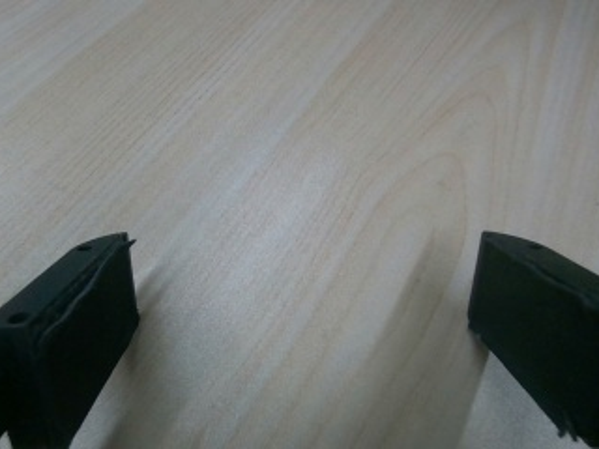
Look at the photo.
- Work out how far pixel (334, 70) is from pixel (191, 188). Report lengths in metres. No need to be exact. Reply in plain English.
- Straight line: 0.07 m.
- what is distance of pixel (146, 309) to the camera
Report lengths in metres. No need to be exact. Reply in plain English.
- Estimated at 0.10 m.
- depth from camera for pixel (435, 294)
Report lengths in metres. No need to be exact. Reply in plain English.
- 0.11 m or so.
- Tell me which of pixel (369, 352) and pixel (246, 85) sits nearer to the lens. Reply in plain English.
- Pixel (369, 352), I think.
